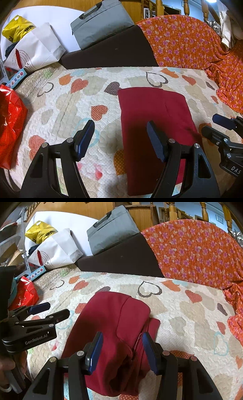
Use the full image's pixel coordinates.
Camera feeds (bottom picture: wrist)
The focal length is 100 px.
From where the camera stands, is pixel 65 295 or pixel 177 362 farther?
pixel 65 295

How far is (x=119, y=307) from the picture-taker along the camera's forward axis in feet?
0.808

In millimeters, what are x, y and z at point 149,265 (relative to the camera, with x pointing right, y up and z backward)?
(154, 198, -505)

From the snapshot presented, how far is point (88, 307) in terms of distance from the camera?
10.25 inches

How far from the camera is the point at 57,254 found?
57.0 centimetres

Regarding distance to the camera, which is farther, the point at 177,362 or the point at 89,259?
the point at 89,259

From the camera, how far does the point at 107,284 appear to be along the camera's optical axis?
47.3cm

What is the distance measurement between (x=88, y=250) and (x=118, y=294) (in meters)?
0.678

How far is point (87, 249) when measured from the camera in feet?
2.382

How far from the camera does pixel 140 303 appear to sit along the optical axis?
0.787ft

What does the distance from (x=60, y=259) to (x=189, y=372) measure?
0.850 m

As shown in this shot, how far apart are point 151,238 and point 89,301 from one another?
0.429m

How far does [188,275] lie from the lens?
44.0 centimetres

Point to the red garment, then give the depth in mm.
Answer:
(114, 317), 230 mm

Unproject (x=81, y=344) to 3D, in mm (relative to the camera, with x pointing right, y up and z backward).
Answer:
(-90, -95, -189)

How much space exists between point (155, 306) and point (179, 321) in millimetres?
97

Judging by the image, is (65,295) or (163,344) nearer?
(163,344)

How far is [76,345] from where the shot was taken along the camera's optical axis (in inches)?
7.32
